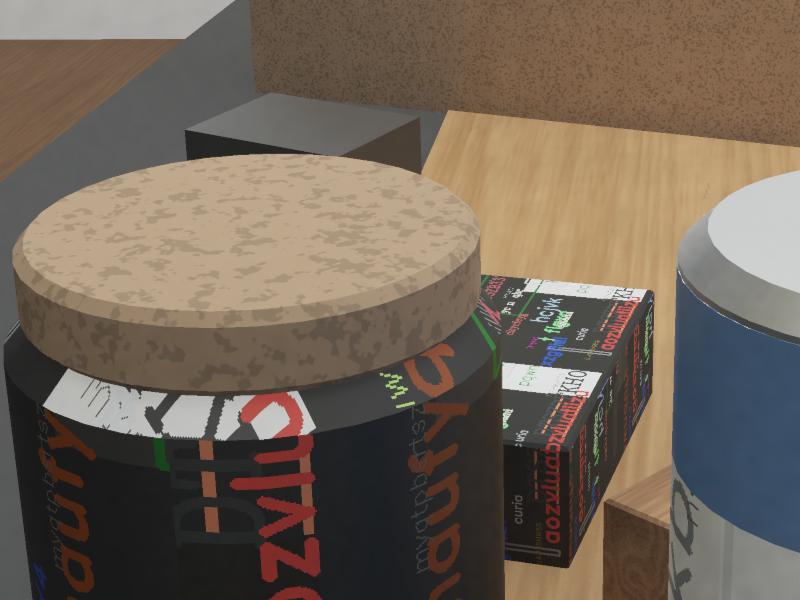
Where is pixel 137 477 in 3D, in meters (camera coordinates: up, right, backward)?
(-0.029, -0.043, -0.309)

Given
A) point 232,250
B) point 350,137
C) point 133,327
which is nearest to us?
point 133,327

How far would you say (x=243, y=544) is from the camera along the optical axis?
31.1cm

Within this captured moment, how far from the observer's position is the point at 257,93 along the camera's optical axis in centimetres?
75.7

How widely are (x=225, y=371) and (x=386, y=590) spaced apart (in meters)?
0.05

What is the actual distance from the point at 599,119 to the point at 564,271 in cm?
14.3

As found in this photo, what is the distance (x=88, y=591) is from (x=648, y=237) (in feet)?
1.01

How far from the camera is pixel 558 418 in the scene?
1.358 ft

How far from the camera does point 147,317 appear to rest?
302 millimetres

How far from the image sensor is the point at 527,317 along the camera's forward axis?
465 mm

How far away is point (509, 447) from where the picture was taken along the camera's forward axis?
0.41m

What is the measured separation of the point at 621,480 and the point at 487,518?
0.380 feet

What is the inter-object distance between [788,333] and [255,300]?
3.84 inches

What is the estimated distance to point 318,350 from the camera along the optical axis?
304 millimetres

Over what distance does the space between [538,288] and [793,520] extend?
238 millimetres

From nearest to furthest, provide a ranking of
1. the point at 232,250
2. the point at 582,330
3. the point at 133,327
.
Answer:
the point at 133,327 < the point at 232,250 < the point at 582,330

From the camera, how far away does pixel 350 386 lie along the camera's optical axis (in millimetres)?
310

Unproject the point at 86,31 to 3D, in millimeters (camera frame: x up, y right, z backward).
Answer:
(510, -595, -3628)

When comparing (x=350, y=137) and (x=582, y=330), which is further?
(x=350, y=137)

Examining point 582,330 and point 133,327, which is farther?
point 582,330

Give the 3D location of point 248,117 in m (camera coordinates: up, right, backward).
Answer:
(0.056, -0.047, -0.588)

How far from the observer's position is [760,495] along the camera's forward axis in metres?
0.25
